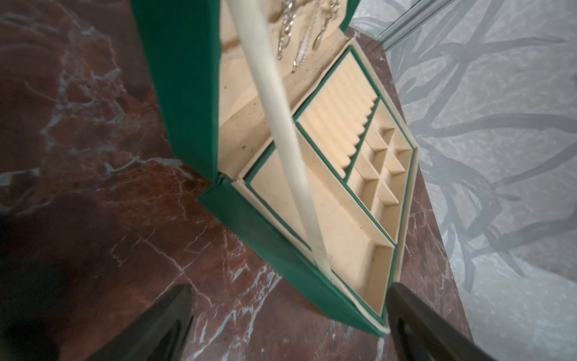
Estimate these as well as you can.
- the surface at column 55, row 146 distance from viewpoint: 11.5 centimetres
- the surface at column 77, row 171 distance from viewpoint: 11.8 centimetres
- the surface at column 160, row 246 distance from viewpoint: 13.4 centimetres
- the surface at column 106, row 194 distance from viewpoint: 12.4 centimetres
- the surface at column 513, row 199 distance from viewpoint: 38.7 centimetres
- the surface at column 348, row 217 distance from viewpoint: 19.4 centimetres
